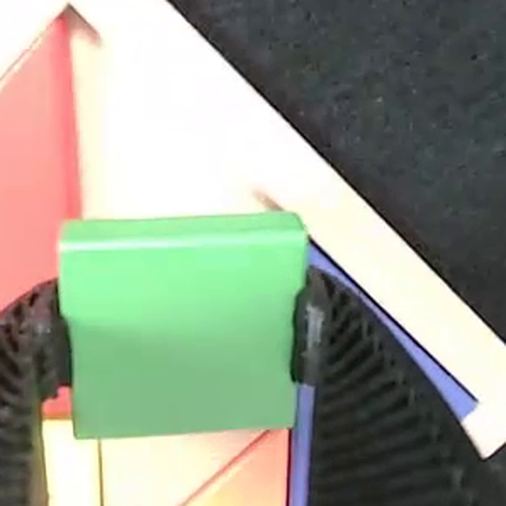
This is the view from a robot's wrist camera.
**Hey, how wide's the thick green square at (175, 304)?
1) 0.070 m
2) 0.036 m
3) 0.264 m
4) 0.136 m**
2)

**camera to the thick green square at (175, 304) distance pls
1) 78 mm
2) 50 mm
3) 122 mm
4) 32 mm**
3)

